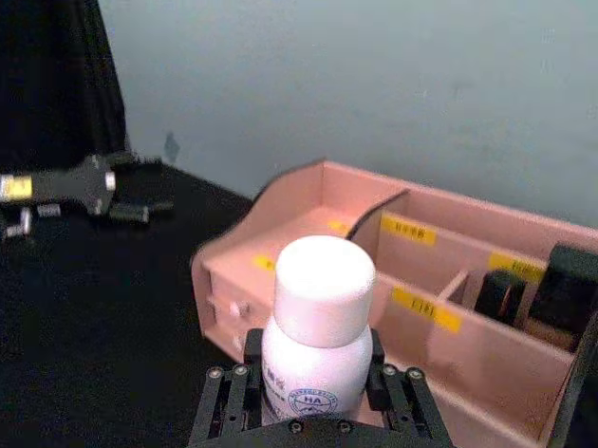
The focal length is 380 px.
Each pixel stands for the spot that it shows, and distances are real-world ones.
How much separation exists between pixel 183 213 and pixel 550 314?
534 mm

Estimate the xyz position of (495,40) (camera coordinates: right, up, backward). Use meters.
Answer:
(0.182, 0.171, -0.346)

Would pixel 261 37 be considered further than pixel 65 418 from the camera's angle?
Yes

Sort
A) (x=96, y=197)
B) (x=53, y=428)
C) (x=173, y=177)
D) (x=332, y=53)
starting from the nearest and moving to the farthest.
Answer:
(x=53, y=428) < (x=96, y=197) < (x=332, y=53) < (x=173, y=177)

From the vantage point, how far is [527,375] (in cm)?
22.4

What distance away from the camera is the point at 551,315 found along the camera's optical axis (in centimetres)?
22.5

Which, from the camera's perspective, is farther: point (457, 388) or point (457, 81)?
point (457, 81)

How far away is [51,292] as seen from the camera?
1.396 ft

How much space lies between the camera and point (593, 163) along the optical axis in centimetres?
32.7

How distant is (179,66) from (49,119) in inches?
14.13

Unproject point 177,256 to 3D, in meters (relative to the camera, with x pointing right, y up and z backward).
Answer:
(-0.165, -0.044, -0.502)

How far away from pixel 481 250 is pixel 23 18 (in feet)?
3.119

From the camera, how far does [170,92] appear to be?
0.759 metres

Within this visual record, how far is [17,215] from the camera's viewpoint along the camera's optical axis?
33.4 centimetres

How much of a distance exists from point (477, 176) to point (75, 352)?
1.439ft

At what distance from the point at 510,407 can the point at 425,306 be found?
81 mm

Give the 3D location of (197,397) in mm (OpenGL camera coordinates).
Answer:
(-83, -143, -305)

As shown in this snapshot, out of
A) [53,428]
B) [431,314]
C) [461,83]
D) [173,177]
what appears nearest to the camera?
[431,314]

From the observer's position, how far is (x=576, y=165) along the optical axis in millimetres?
336

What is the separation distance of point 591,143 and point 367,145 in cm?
23.0

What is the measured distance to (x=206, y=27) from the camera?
24.22 inches

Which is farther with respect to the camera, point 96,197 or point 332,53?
point 332,53

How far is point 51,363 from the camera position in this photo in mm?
334
